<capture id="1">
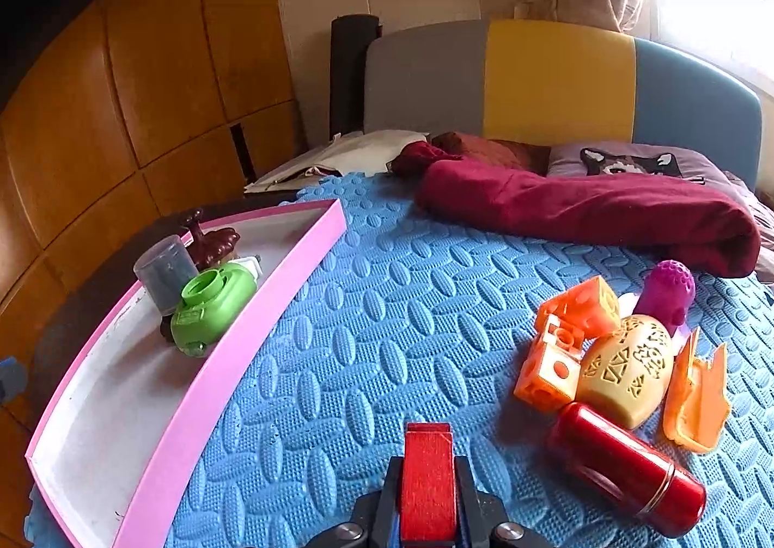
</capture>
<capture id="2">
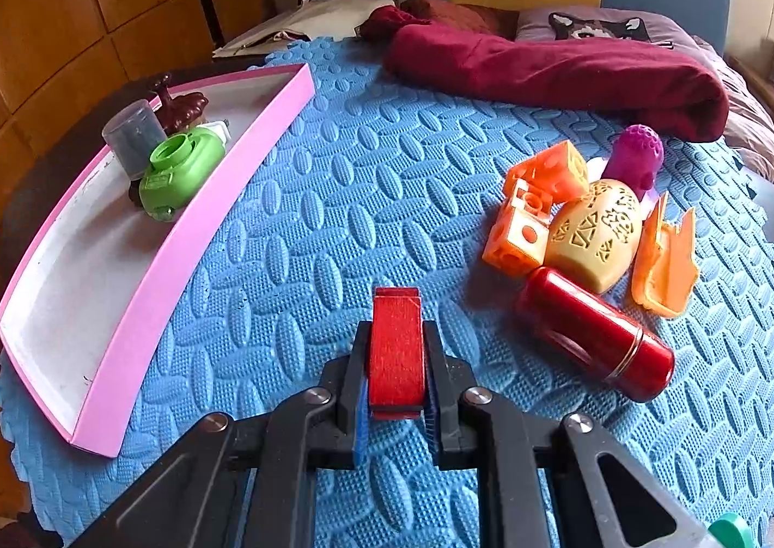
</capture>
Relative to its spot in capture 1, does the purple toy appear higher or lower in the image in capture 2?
Higher.
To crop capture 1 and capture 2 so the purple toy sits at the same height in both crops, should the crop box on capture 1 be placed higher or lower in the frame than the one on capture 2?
Lower.
